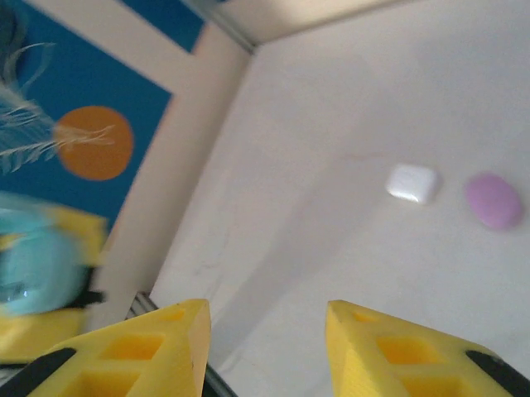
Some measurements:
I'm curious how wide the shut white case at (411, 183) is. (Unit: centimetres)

5.7 cm

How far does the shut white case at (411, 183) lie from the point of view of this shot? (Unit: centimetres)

40.4 cm

